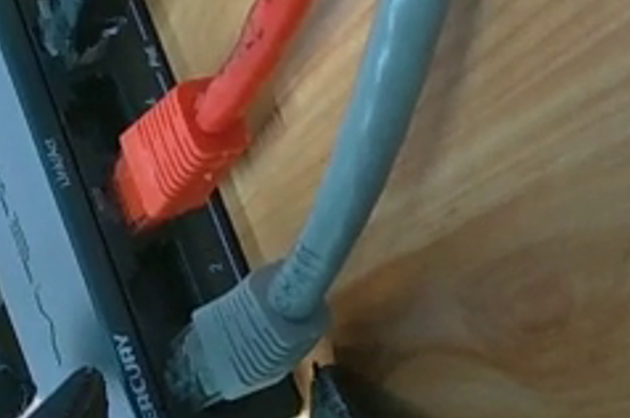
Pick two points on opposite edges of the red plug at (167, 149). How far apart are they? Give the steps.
True size ~ 1.4 cm
Edge pixels: (141, 119), (209, 197)
Size in pixels = sqrt((209 - 141)**2 + (197 - 119)**2) = 103 px
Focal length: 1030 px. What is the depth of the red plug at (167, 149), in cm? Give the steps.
Distance = focal length * true size / size in pixels = 1030 * 1.4 / 103 = 14.0 cm
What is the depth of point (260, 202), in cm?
15.3
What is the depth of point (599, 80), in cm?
8.2
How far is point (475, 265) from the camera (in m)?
0.107
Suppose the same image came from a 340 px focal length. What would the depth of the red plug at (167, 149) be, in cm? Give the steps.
Distance = focal length * true size / size in pixels = 340 * 1.4 / 103 = 4.6 cm
